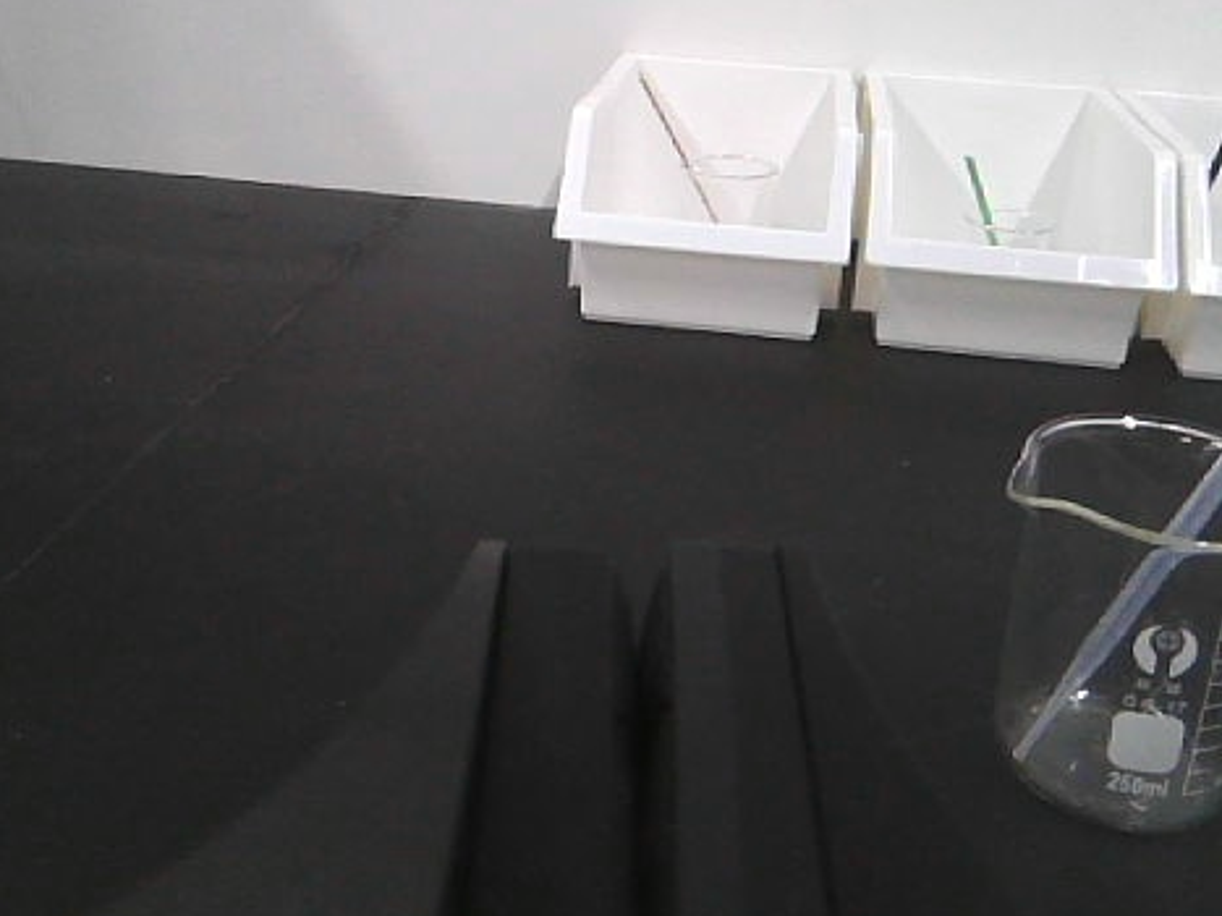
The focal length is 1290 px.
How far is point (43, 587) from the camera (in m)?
0.456
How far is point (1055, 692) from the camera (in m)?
0.365
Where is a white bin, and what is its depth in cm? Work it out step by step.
Location: (1055, 291)
Opposite edges: (869, 211), (1174, 232)
Size in the image = √((1174 − 869)² + (232 − 211)²) = 306 px
Actual size ≈ 15.2 cm
Depth = focal length × actual size / size in the image = 1290 × 15.2 / 306 = 64.1 cm
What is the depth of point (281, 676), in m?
0.413
